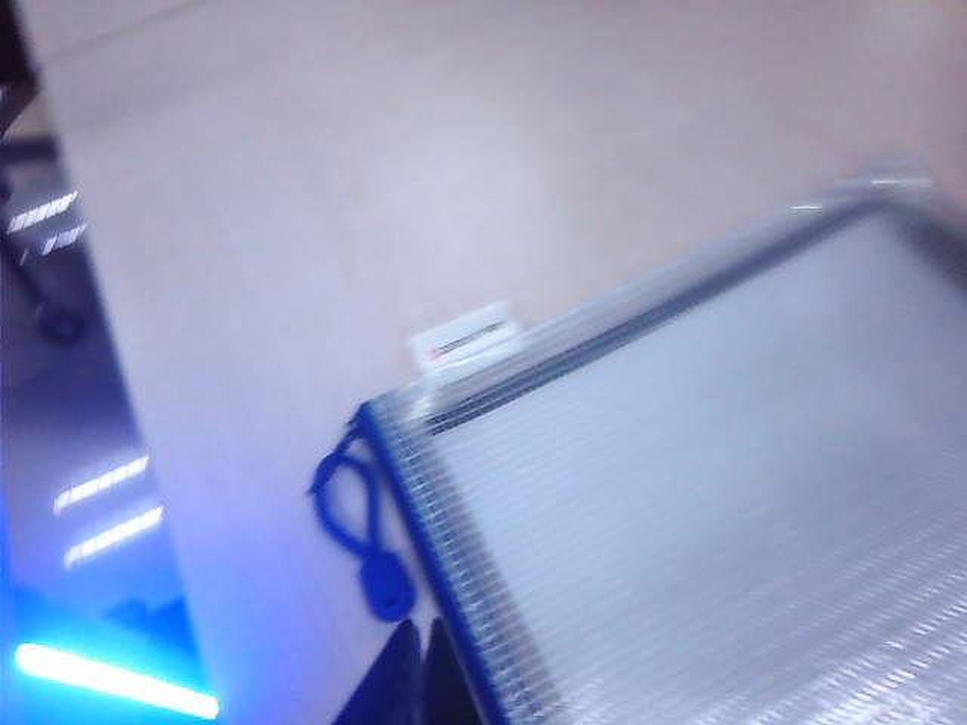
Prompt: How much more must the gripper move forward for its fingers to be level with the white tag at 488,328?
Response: Still 17.0 cm.

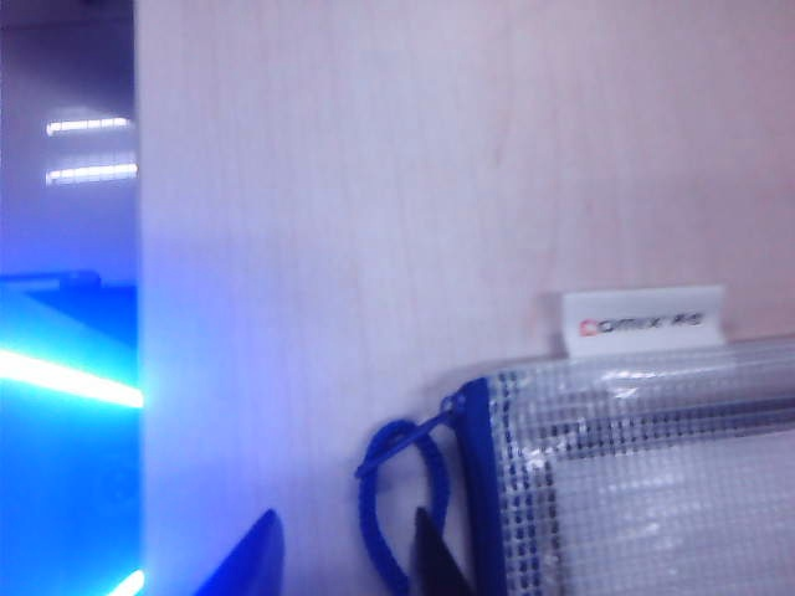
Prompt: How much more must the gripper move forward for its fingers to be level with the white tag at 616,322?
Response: Still 6.0 cm.

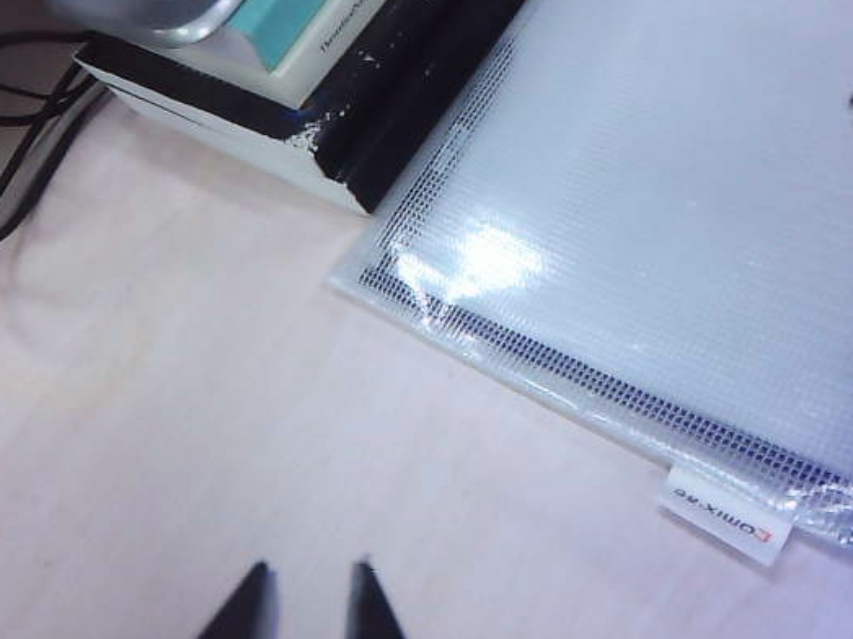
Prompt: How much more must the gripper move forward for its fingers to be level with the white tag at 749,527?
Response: Still 11.4 cm.

